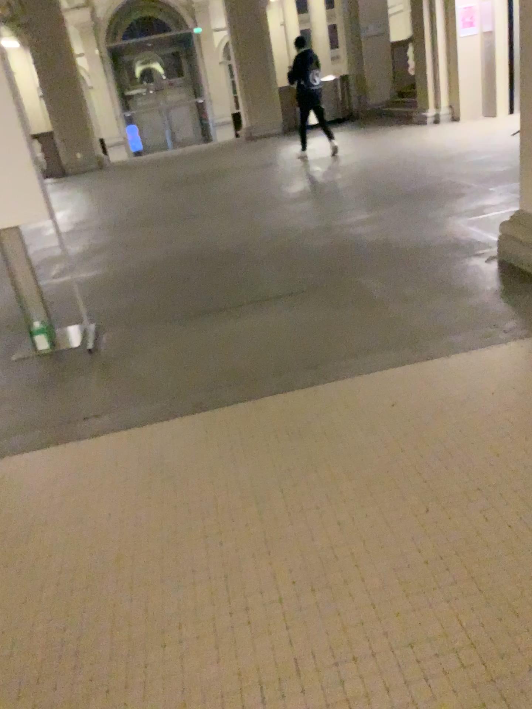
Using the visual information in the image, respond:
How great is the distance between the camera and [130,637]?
1507 millimetres

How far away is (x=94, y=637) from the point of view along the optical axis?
60.0 inches

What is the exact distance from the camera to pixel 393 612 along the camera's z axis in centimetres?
144

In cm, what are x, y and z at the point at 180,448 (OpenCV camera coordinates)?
(-32, 39, 228)

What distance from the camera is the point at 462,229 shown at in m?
4.33

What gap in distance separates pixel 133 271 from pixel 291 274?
4.67 feet

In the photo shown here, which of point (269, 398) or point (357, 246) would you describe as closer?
point (269, 398)

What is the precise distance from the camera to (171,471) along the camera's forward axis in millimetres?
2145

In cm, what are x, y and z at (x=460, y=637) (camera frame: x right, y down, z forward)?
(44, 66, 135)

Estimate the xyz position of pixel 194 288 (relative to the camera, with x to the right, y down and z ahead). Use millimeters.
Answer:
(-489, -406, 4113)

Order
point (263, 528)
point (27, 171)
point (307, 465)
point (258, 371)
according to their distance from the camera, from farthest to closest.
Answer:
point (27, 171)
point (258, 371)
point (307, 465)
point (263, 528)

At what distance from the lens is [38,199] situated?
328cm

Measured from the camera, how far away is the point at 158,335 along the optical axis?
3443 millimetres

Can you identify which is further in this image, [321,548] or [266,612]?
[321,548]

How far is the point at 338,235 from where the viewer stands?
4.71m

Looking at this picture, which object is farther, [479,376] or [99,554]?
[479,376]

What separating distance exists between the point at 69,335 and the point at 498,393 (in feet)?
8.10

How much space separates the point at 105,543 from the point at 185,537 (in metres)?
0.26

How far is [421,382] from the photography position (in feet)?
7.93

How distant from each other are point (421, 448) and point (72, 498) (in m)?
1.22

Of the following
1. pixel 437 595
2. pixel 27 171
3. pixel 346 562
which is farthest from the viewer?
pixel 27 171

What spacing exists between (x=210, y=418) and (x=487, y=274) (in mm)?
1956

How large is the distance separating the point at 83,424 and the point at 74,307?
179 centimetres
